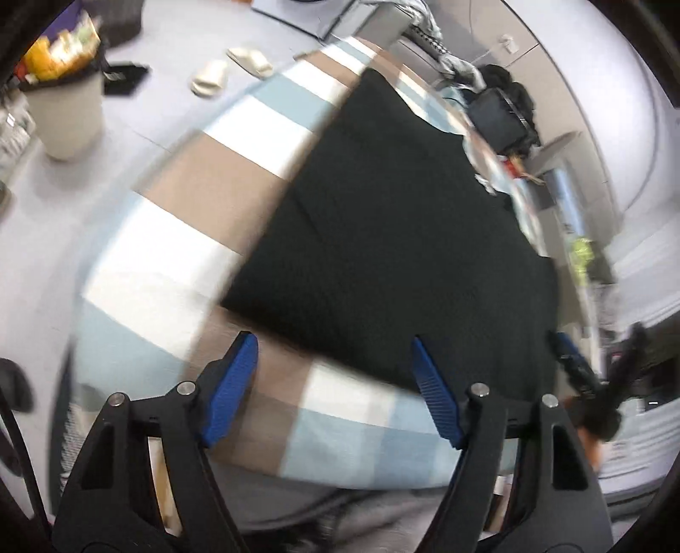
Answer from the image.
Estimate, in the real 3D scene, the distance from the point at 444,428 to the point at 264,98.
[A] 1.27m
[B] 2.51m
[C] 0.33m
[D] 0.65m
[C]
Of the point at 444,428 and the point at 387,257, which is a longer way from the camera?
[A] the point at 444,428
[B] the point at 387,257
[B]
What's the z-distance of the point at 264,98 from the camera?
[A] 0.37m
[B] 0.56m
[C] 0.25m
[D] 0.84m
[C]
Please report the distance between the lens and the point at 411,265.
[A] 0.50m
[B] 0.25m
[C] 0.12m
[B]
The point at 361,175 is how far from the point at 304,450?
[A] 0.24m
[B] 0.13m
[A]
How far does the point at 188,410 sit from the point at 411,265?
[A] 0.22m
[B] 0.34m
[A]
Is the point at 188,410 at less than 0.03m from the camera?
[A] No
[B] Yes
[A]
